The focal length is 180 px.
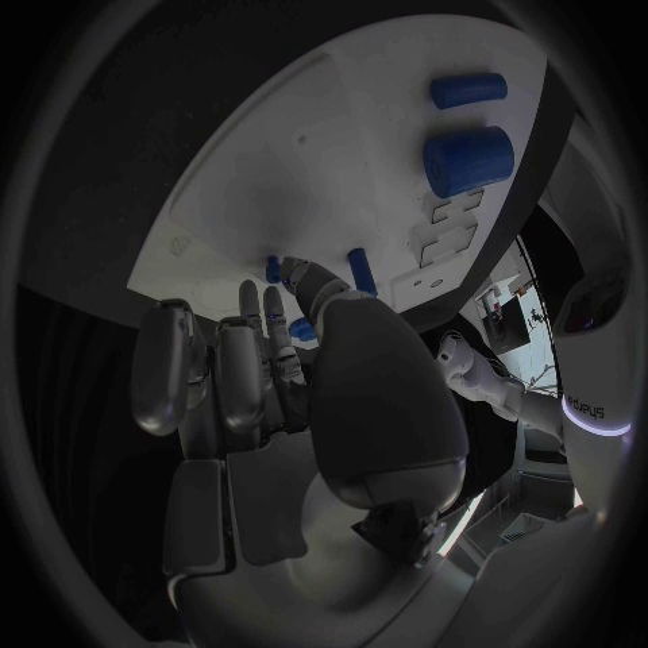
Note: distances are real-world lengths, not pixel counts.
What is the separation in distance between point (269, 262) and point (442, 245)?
0.166m

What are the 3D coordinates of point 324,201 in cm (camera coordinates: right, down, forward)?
(0.3, -6.0, 10.3)

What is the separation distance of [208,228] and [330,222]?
0.080 m

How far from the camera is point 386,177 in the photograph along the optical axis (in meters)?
0.106

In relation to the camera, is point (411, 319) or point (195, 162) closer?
point (195, 162)

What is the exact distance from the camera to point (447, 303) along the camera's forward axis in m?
0.426

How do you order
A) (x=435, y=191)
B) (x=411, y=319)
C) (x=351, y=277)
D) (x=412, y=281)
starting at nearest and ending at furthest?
(x=435, y=191), (x=351, y=277), (x=412, y=281), (x=411, y=319)

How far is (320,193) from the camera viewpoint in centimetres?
9.7

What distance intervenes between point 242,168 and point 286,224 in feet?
0.144

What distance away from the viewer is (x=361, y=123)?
0.074m

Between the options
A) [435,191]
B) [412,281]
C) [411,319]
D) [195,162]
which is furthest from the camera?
[411,319]

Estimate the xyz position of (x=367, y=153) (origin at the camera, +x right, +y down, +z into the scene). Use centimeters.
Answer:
(2.9, -8.2, 9.0)

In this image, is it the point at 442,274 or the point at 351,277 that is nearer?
the point at 351,277

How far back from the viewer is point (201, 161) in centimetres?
6.5

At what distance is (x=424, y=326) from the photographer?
0.619 meters

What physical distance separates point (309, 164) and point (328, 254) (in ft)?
0.231

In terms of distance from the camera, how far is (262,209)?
96 millimetres

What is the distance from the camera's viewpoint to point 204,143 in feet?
0.213

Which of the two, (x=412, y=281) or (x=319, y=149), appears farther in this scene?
(x=412, y=281)

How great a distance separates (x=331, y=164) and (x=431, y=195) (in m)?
0.094

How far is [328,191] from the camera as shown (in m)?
0.097

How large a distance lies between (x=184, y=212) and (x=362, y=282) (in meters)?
0.128

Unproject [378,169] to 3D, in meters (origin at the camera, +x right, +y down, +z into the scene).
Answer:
(0.039, -0.081, 0.100)
